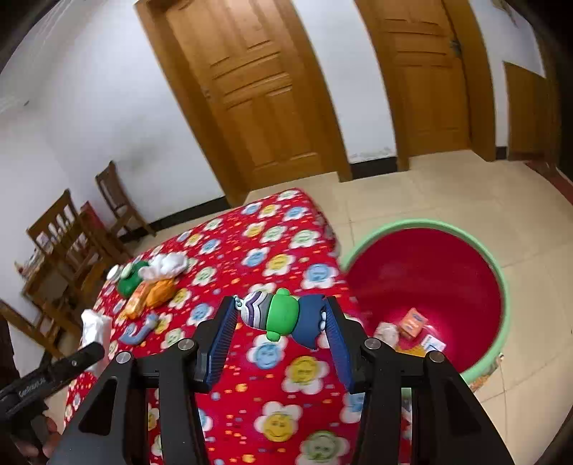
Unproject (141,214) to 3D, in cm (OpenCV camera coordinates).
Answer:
(-145.2, -31.8, 194.5)

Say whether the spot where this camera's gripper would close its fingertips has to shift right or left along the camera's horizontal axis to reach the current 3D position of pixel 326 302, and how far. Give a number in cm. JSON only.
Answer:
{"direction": "right", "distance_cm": 2.1}

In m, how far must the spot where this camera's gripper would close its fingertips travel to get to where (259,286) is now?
0.14

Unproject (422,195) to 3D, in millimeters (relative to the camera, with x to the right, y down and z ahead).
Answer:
(853, -302, 1122)

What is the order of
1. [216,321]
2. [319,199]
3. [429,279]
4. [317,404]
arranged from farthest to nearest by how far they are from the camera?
[319,199], [429,279], [317,404], [216,321]

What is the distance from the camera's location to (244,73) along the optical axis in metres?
1.22

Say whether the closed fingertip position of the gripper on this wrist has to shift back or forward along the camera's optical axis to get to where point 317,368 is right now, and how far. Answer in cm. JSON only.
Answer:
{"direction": "forward", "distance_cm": 3.9}

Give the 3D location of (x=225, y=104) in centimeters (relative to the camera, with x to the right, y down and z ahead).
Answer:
(-42.5, -106.1, 138.9)

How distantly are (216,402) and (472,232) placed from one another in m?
1.21

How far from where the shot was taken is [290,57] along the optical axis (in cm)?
109.4

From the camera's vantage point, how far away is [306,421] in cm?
13.4

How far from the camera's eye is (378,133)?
1.22 m

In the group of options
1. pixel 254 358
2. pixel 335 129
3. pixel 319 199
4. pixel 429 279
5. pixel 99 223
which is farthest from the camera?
pixel 99 223

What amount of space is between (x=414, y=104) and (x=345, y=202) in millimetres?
990

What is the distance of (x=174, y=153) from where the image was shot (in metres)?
1.49

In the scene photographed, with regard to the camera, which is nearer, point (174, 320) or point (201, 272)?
point (174, 320)

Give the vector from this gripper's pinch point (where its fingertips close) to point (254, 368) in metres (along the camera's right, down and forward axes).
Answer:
(-0.027, 0.082, 0.058)

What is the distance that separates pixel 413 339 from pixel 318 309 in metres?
0.39

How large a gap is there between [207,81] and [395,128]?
138.7 cm

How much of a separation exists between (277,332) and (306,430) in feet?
0.34

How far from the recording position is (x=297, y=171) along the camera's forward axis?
1.71m

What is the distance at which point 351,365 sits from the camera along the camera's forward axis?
0.222ft

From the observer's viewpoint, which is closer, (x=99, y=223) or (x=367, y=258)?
(x=367, y=258)

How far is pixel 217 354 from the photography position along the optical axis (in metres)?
0.08

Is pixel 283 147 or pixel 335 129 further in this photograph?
pixel 283 147

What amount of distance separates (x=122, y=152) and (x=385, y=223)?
213.0 cm

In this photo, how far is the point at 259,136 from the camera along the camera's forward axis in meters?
1.55
